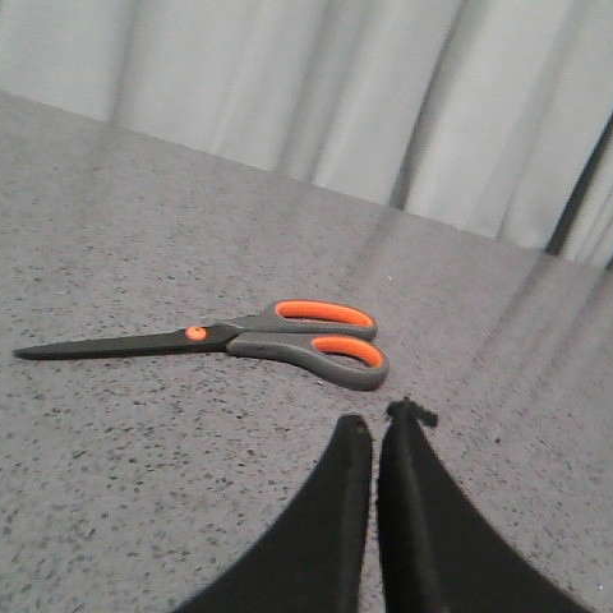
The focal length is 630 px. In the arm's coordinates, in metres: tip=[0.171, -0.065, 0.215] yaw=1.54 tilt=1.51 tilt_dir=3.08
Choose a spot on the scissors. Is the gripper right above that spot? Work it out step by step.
Scissors: pixel (226, 344)
Spot straight below the gripper: below the image
Error right in the image ≈ -0.037 m
Error up in the image ≈ 0.196 m
Image right, in the arm's axes = (cos(yaw), sin(yaw)) = (cos(1.54), sin(1.54)) = (0.031, 1.000)
Image up, in the arm's axes = (-sin(yaw), cos(yaw)) = (-1.000, 0.031)
Move = error right × image right + error up × image up = -0.037 × (0.031, 1.000) + 0.196 × (-1.000, 0.031) = (-0.197, -0.031) m
New position = tip + move = (0.171, -0.065) + (-0.197, -0.031) = (-0.026, -0.096) m
Distance to move = √((-0.197)² + (-0.031)²) = 0.199 m
Lined up (within 0.02 m)? 0.199 ≥ 0.02, so no
